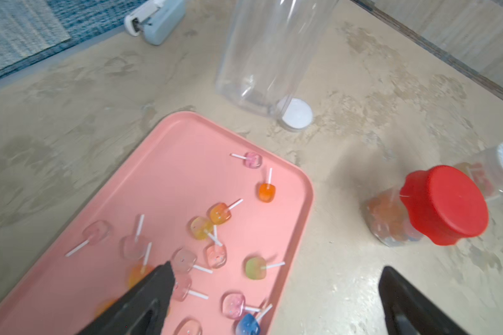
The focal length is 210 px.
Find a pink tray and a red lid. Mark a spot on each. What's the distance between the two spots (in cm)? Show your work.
Pink tray: at (180, 173), depth ≈ 26.0 cm
Red lid: at (442, 197), depth ≈ 18.9 cm
Gap in the image plane ≈ 26.5 cm
Depth gap = 26.0 - 18.9 = 7.1 cm
Straight-line distance = sqrt(gap in the image plane^2 + depth gap^2) = sqrt(26.5^2 + 7.1^2) = 27.4 cm
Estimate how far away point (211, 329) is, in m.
0.201
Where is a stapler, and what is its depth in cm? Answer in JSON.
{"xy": [156, 16], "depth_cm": 33.7}
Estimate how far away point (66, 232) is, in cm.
21.1
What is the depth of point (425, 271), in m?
0.263
